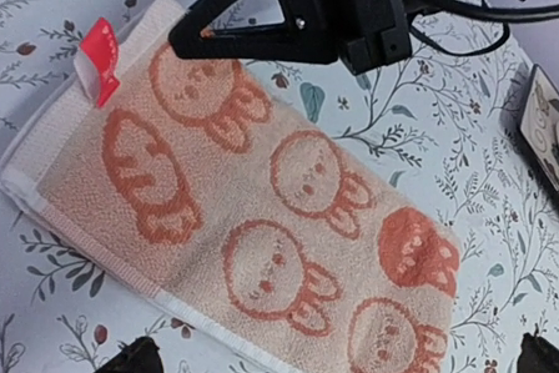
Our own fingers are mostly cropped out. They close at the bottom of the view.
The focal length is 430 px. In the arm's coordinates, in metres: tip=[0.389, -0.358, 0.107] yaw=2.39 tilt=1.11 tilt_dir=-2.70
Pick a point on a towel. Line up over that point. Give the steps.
Towel: pixel (200, 188)
Where the gripper would land: (200, 365)
Error right in the image ≈ -0.014 m
Error up in the image ≈ 0.078 m
Image right, in the arm's axes = (cos(yaw), sin(yaw)) = (cos(2.39), sin(2.39)) = (-0.731, 0.683)
Image up, in the arm's axes = (-sin(yaw), cos(yaw)) = (-0.683, -0.731)
Move = error right · image right + error up · image up = -0.014 · (-0.731, 0.683) + 0.078 · (-0.683, -0.731) = (-0.043, -0.067) m
New position = tip + move = (0.389, -0.358) + (-0.043, -0.067) = (0.346, -0.425) m
Distance to move = √((-0.043)² + (-0.067)²) = 0.080 m
Already lined up (within 0.02 m)? 0.080 ≥ 0.02, so no
